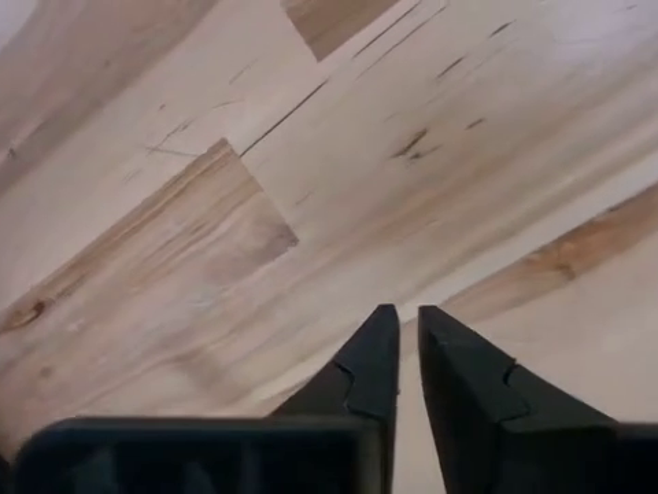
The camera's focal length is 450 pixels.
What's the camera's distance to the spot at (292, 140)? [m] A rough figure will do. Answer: About 0.15 m from the camera.
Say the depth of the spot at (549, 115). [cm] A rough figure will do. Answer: That's 13 cm.
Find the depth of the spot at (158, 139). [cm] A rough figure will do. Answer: About 16 cm.
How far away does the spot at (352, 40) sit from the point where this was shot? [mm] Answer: Depth: 135 mm.
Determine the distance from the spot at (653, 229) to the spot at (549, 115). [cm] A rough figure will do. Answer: ~5 cm
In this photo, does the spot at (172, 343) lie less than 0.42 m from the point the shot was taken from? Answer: Yes.
